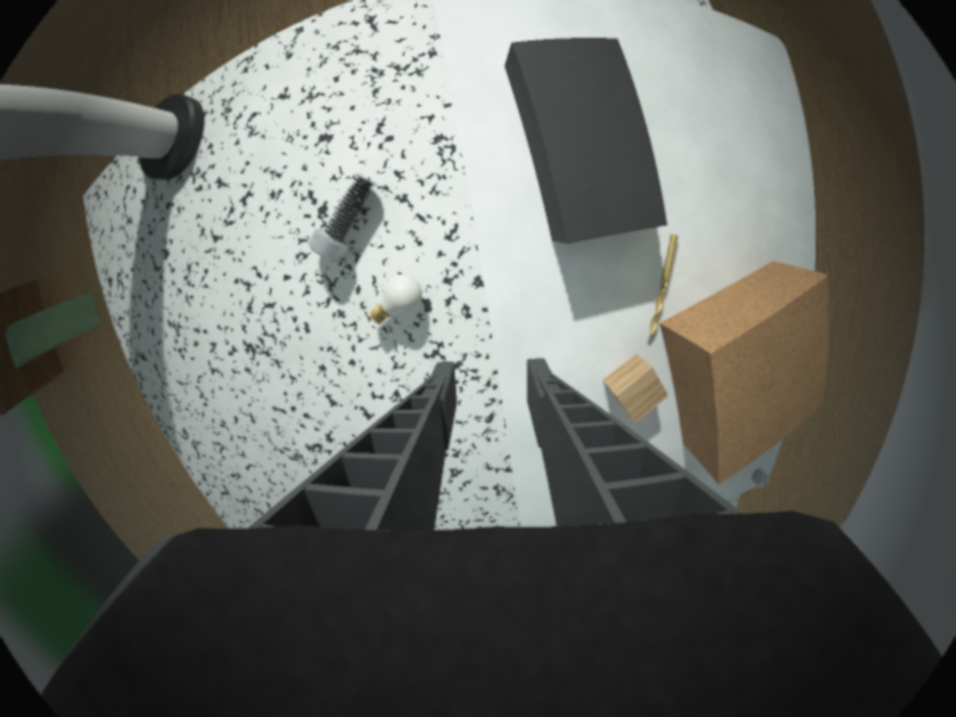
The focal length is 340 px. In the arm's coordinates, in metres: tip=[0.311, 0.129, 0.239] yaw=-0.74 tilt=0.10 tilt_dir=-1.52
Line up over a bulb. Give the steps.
Bulb: at (397, 298)
Going straight down, the gripper lands at: (474, 301)
Error right in the picture: about -0.058 m
Error up in the picture: about 0.013 m
Picture right, in the arm's axes = (cos(yaw), sin(yaw)) = (cos(-0.74), sin(-0.74)) = (0.738, -0.674)
Picture up, in the arm's axes = (-sin(yaw), cos(yaw)) = (0.674, 0.738)
Move = error right * picture right + error up * picture up = -0.058 * (0.738, -0.674) + 0.013 * (0.674, 0.738) = (-0.034, 0.049) m
Target = tip + move = (0.311, 0.129) + (-0.034, 0.049) = (0.277, 0.178) m
Distance to move = sqrt((-0.034)^2 + 0.049^2) = 0.060 m
Lined up before moving (within 0.02 m)? 0.060 >= 0.02, so no
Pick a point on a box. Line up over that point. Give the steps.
Box: at (586, 137)
Going straight down, the gripper lands at: (474, 301)
Error right in the picture: about 0.081 m
Error up in the picture: about 0.126 m
Picture right, in the arm's axes = (cos(yaw), sin(yaw)) = (cos(-0.74), sin(-0.74)) = (0.738, -0.674)
Picture up, in the arm's axes = (-sin(yaw), cos(yaw)) = (0.674, 0.738)
Move = error right * picture right + error up * picture up = 0.081 * (0.738, -0.674) + 0.126 * (0.674, 0.738) = (0.145, 0.038) m
Target = tip + move = (0.311, 0.129) + (0.145, 0.038) = (0.456, 0.167) m
Distance to move = sqrt(0.145^2 + 0.038^2) = 0.150 m
Lined up before moving (within 0.02 m)? 0.150 >= 0.02, so no
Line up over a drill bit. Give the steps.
Drill bit: at (664, 282)
Going straight down, the gripper lands at: (474, 301)
Error right in the picture: about 0.173 m
Error up in the picture: about 0.014 m
Picture right, in the arm's axes = (cos(yaw), sin(yaw)) = (cos(-0.74), sin(-0.74)) = (0.738, -0.674)
Picture up, in the arm's axes = (-sin(yaw), cos(yaw)) = (0.674, 0.738)
Move = error right * picture right + error up * picture up = 0.173 * (0.738, -0.674) + 0.014 * (0.674, 0.738) = (0.137, -0.106) m
Target = tip + move = (0.311, 0.129) + (0.137, -0.106) = (0.448, 0.023) m
Distance to move = sqrt(0.137^2 + (-0.106)^2) = 0.173 m
Lined up before moving (within 0.02 m)? 0.173 >= 0.02, so no
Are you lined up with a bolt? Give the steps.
Bolt: at (341, 221)
Going straight down, the gripper lands at: (474, 301)
Error right in the picture: about -0.098 m
Error up in the picture: about 0.076 m
Picture right, in the arm's axes = (cos(yaw), sin(yaw)) = (cos(-0.74), sin(-0.74)) = (0.738, -0.674)
Picture up, in the arm's axes = (-sin(yaw), cos(yaw)) = (0.674, 0.738)
Move = error right * picture right + error up * picture up = -0.098 * (0.738, -0.674) + 0.076 * (0.674, 0.738) = (-0.021, 0.122) m
Target = tip + move = (0.311, 0.129) + (-0.021, 0.122) = (0.290, 0.251) m
Distance to move = sqrt((-0.021)^2 + 0.122^2) = 0.124 m
Lined up (within 0.02 m)? 0.124 >= 0.02, so no
